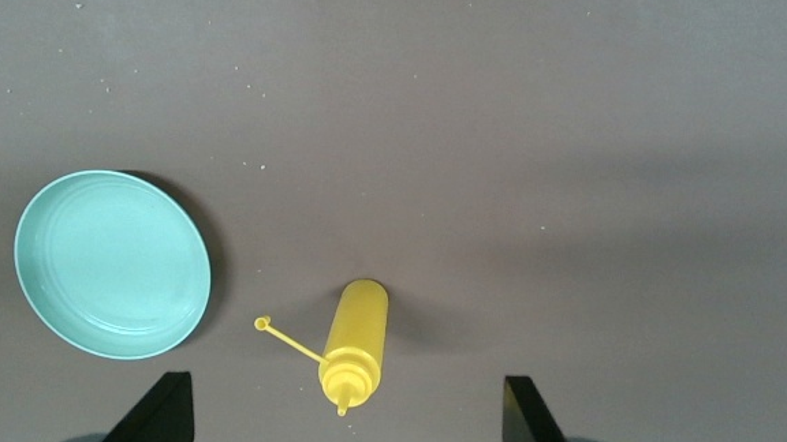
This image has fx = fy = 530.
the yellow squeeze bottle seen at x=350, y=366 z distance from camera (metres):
0.390
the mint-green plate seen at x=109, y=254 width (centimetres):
19.5
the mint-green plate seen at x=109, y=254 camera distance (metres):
0.537
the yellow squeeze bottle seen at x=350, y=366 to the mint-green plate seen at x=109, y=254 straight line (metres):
0.303
